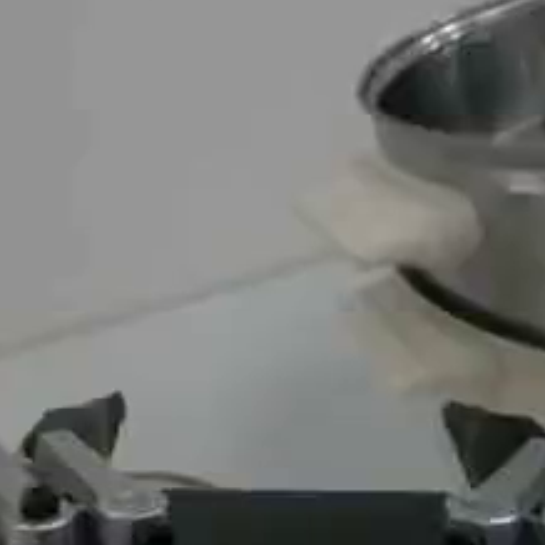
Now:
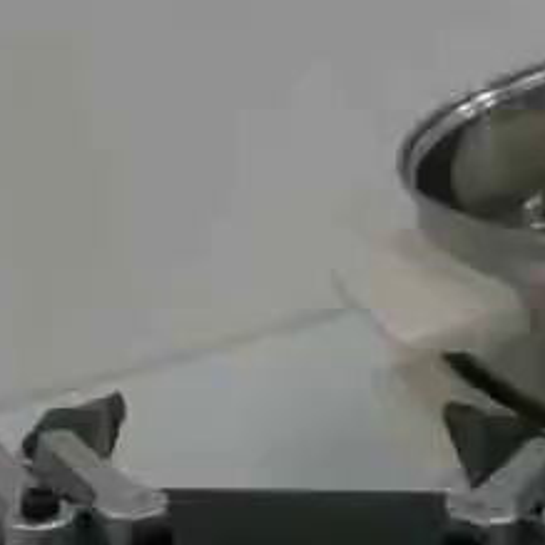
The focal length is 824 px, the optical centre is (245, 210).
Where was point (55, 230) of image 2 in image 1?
[23, 182]
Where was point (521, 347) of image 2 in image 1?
[476, 257]
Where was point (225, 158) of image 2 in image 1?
[193, 106]
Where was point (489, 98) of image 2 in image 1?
[454, 29]
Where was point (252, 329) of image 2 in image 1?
[224, 280]
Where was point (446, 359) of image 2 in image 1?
[404, 278]
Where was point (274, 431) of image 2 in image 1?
[246, 376]
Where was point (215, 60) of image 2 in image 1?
[181, 6]
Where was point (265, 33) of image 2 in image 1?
out of view
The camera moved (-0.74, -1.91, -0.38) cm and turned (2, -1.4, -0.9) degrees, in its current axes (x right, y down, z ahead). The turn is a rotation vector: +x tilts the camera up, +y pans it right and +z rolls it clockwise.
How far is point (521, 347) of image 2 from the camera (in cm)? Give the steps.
In image 1: (476, 257)
Lens distortion: small
With the camera's turn undone = (476, 257) rotated by (-2, 1.4, 0.9) degrees = (498, 290)
Disparity in y = 290 - 347 = -57 px
Pixels from centre = 290 - 210 = 80 px
Depth = (focal length * move down - pixels from centre * move ahead) / disparity = (824 * (-1.91) - 80 * (-0.38)) / (-57) = (-1573.84 - (-30.4)) / (-57) = -1543.44 / (-57) = 27.1 cm
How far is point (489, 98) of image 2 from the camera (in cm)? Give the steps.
In image 1: (454, 29)
Lens distortion: small
With the camera's turn undone = (454, 29) rotated by (-2, 1.4, 0.9) degrees = (477, 61)
Disparity in y = 61 - 98 = -37 px
Pixels from centre = 61 - 210 = -149 px
Depth = (focal length * move down - pixels from centre * move ahead) / disparity = (824 * (-1.91) - (-149) * (-0.38)) / (-37) = (-1573.84 - 56.62) / (-37) = -1630.46 / (-37) = 44.1 cm
